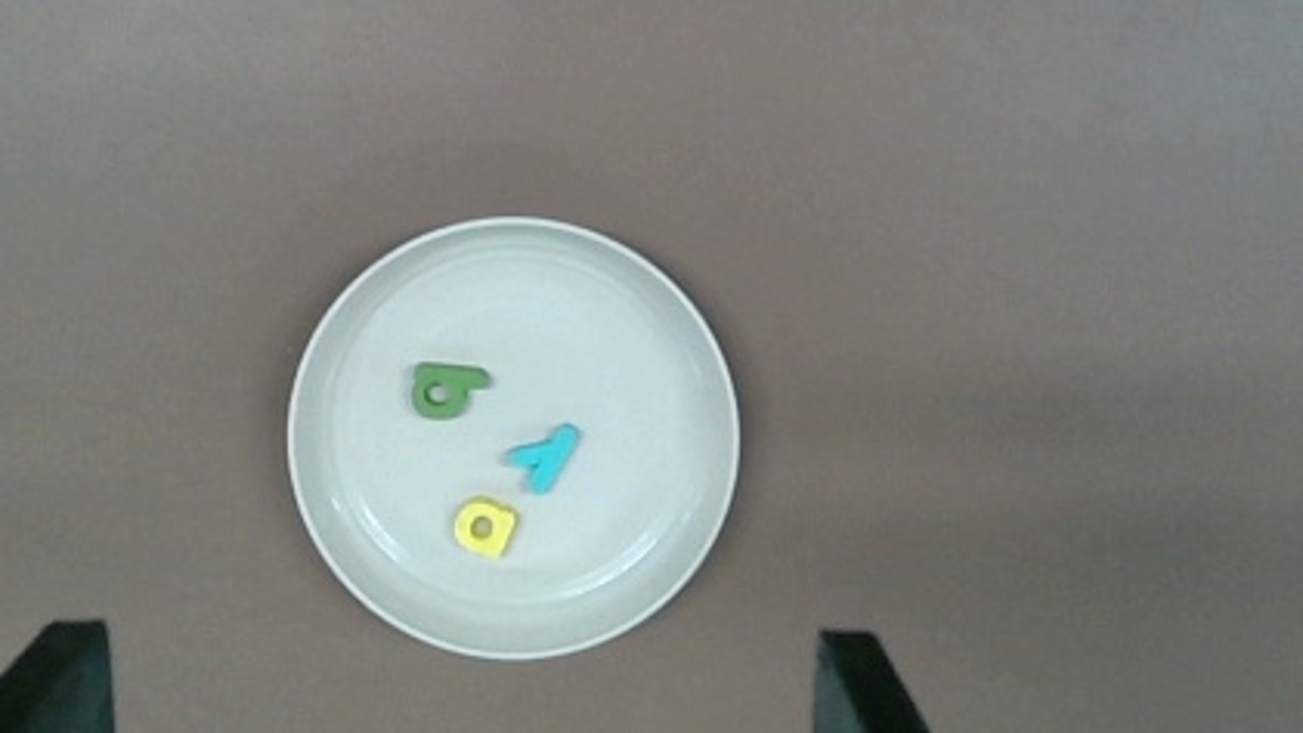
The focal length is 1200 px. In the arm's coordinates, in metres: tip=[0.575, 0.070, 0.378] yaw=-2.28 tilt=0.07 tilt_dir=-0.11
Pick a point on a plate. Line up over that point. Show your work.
Plate: pixel (515, 518)
Where the gripper would land: (554, 306)
Gap right in the picture ≈ -0.019 m
Gap up in the picture ≈ -0.096 m
Picture right, in the arm's axes = (cos(yaw), sin(yaw)) = (cos(-2.28), sin(-2.28)) = (-0.651, -0.759)
Picture up, in the arm's axes = (-sin(yaw), cos(yaw)) = (0.759, -0.651)
Move = gap right * picture right + gap up * picture up = -0.019 * (-0.651, -0.759) + (-0.096) * (0.759, -0.651) = (-0.060, 0.077) m
Target = tip + move = (0.575, 0.070) + (-0.060, 0.077) = (0.515, 0.147) m
Distance to move = sqrt((-0.060)^2 + 0.077^2) = 0.098 m
Lined up before moving (within 0.02 m)? 0.098 >= 0.02, so no
